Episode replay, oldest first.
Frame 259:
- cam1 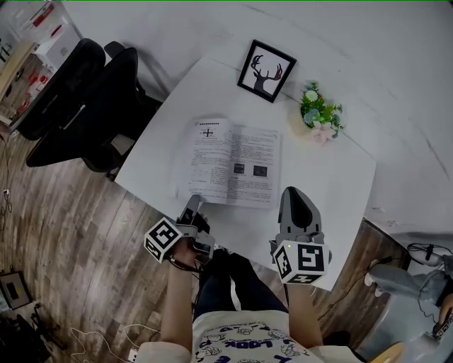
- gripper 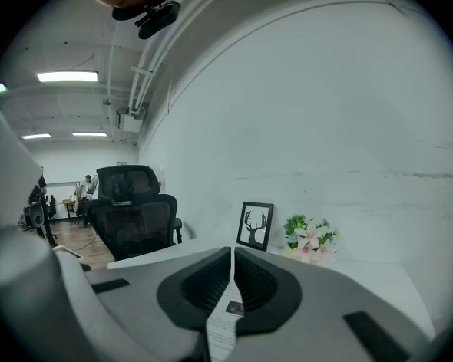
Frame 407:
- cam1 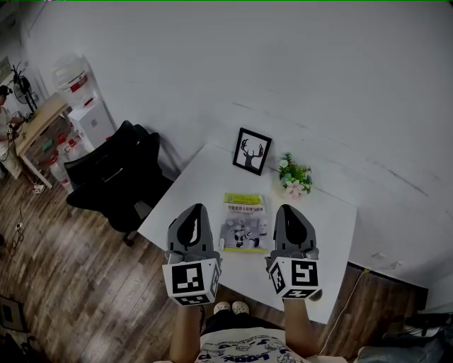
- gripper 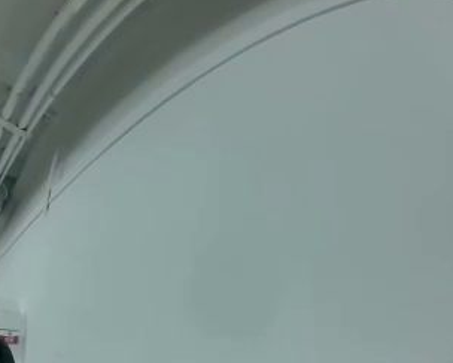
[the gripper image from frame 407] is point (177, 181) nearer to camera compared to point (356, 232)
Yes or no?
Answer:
no
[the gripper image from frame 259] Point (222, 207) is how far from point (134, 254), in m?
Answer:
0.646 metres
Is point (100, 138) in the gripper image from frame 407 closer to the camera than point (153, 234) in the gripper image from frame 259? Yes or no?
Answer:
no
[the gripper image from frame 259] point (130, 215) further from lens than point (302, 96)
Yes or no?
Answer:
yes
